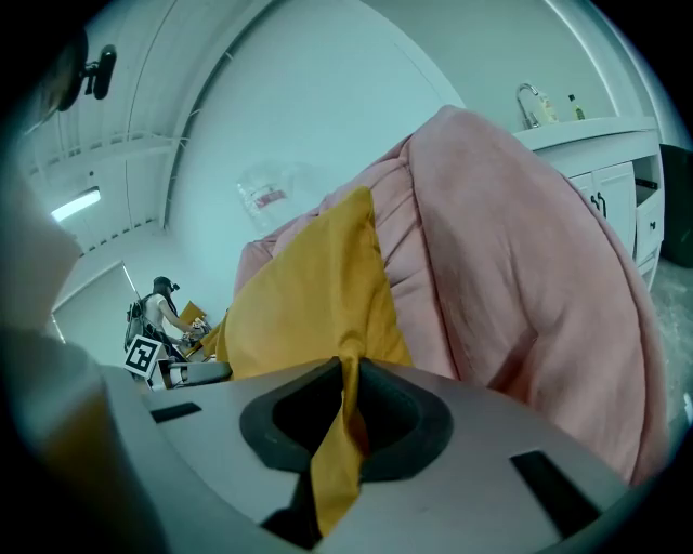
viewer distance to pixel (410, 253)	238 millimetres
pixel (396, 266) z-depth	248 millimetres
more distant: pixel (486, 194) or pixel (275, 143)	pixel (275, 143)
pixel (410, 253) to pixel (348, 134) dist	900 millimetres
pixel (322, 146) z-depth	797 millimetres
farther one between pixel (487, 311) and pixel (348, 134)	pixel (348, 134)
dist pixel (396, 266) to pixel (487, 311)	143 millimetres
